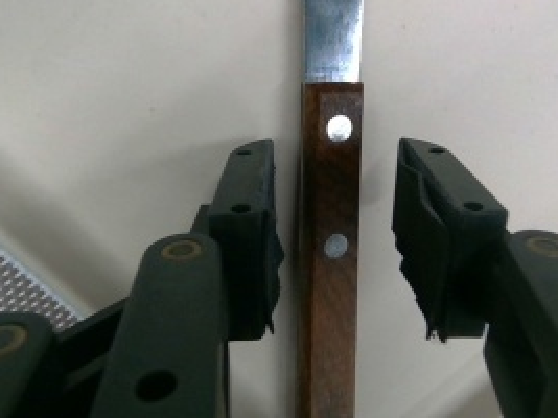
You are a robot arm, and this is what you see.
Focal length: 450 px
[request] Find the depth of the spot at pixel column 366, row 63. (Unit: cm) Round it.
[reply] Roughly 10 centimetres
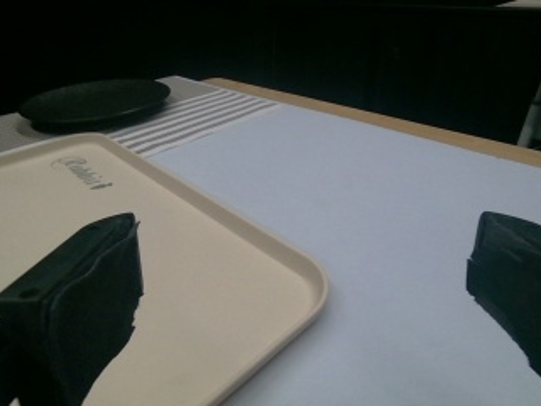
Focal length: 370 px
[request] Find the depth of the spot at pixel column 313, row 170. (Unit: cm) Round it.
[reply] Roughly 37 centimetres
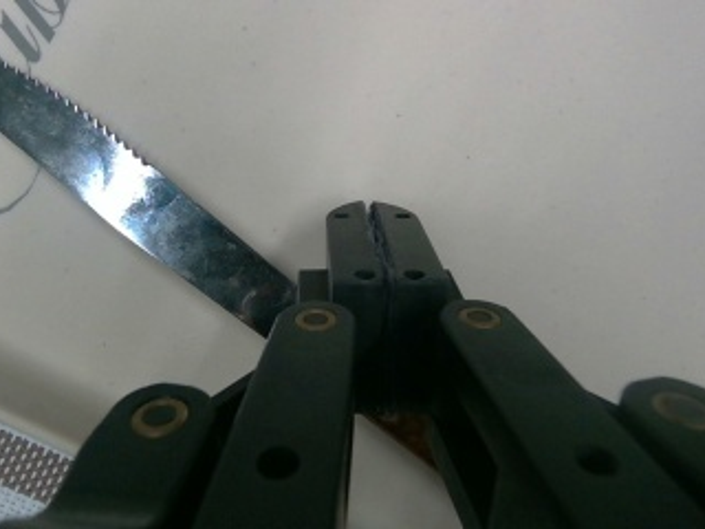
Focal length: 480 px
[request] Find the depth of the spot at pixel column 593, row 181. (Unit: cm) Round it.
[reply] Roughly 11 centimetres
